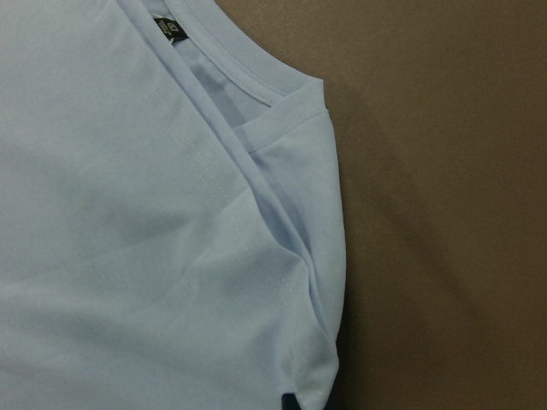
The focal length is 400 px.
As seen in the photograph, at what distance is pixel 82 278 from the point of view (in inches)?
8.33

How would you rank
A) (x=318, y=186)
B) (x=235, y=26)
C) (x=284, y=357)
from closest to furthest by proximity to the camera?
(x=284, y=357), (x=318, y=186), (x=235, y=26)

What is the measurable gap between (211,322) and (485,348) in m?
0.128

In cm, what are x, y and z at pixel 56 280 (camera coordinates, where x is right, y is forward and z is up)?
(-11.8, 21.3, -4.2)

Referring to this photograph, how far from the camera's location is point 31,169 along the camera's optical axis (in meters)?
0.228

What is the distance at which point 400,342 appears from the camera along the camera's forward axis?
0.186 m

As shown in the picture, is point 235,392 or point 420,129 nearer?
point 235,392

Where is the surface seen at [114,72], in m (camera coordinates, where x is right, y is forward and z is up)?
(-0.094, 0.232, 0.077)

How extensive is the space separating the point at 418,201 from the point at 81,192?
18.1 cm

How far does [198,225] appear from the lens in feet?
0.681

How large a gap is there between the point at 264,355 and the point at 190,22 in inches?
7.44

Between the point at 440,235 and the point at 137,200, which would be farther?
the point at 137,200

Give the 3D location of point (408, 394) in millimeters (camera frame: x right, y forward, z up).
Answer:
(62, 181, -87)

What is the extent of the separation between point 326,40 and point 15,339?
0.234m

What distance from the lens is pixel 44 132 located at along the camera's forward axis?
9.10 inches

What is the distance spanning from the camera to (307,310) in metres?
0.178

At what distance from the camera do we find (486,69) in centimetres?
20.4

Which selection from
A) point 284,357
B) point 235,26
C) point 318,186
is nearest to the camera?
point 284,357

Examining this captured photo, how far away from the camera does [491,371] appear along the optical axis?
17.8cm

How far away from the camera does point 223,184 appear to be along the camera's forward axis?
0.209 meters

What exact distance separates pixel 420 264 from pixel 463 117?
0.258 ft

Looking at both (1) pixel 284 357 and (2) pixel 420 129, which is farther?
(2) pixel 420 129

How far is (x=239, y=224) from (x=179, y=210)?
3.5cm
